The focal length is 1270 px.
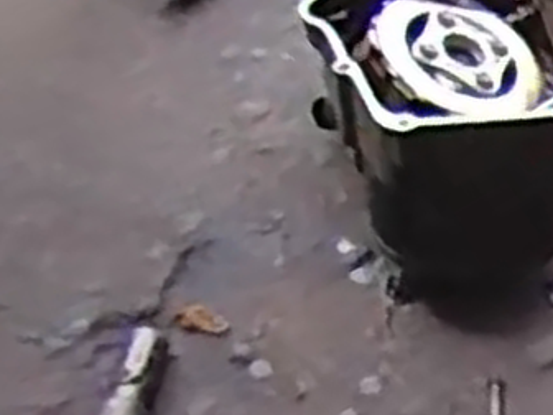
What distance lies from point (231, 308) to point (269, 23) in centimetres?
24.2

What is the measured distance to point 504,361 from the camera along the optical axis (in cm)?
76.7

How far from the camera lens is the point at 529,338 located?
0.774 metres

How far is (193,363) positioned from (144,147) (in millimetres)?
161

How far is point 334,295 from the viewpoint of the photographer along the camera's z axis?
0.809 metres

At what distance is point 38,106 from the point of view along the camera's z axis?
88.5 centimetres

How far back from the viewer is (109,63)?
907 mm

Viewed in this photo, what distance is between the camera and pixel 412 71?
2.481ft

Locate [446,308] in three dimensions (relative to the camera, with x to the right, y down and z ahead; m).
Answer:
(0.106, 0.063, 0.788)

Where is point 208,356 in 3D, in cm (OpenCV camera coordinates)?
(-4.0, 9.1, 79.8)

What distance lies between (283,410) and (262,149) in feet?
0.633

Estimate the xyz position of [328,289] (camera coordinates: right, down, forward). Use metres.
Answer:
(0.033, 0.052, 0.813)

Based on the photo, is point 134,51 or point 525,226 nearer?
point 525,226

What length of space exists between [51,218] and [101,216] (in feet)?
0.104

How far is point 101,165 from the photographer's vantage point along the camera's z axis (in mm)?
868

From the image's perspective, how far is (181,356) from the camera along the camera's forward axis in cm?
79.8

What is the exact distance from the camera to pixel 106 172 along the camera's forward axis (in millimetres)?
868

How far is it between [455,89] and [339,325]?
162mm

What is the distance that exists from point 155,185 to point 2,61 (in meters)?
0.187
